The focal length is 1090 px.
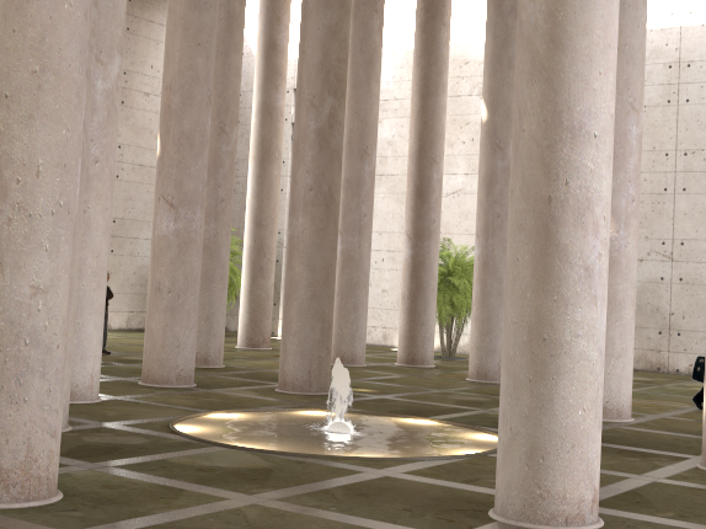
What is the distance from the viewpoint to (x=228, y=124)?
20.6m

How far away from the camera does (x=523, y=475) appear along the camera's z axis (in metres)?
8.28

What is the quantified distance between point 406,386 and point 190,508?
10.8 metres

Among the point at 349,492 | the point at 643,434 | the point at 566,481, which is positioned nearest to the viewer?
the point at 566,481

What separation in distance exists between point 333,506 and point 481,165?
13051mm

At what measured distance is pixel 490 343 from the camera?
67.4ft

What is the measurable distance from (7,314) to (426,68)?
1680 cm

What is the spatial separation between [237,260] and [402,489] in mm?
22361

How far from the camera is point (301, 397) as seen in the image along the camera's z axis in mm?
16209

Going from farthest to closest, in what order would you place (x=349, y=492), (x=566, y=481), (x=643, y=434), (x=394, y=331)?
(x=394, y=331)
(x=643, y=434)
(x=349, y=492)
(x=566, y=481)

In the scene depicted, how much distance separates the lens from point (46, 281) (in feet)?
26.6

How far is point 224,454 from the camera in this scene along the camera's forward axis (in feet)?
35.4

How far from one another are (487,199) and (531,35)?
12.3 metres

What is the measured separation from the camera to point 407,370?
22.3 metres

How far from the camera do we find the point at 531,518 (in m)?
8.23

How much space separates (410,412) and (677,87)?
14.0 m

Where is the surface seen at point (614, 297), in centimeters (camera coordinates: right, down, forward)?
(369, 46, 1535)

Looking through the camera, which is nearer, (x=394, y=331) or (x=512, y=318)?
(x=512, y=318)

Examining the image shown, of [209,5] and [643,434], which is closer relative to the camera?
[643,434]

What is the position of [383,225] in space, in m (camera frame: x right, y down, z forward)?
(0.84, -1.08, 30.24)

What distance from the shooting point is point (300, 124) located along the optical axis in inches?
665

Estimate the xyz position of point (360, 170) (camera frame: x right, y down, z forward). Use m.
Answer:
(0.17, -1.97, 22.74)

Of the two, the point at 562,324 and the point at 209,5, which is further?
the point at 209,5
